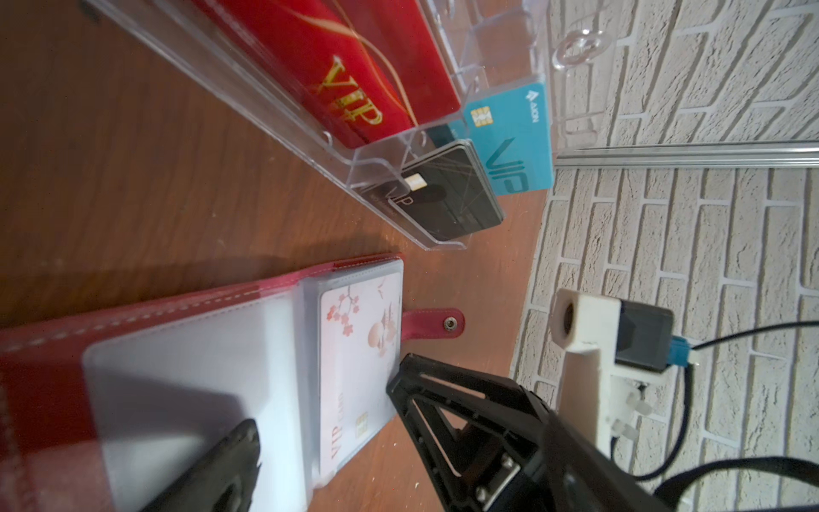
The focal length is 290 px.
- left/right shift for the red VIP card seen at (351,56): 14 millimeters left
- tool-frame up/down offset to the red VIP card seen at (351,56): 102 millimeters up
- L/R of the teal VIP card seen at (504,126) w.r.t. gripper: right
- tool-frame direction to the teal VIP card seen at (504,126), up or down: up
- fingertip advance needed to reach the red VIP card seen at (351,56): 45 millimeters
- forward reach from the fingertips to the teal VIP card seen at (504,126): 87 millimeters
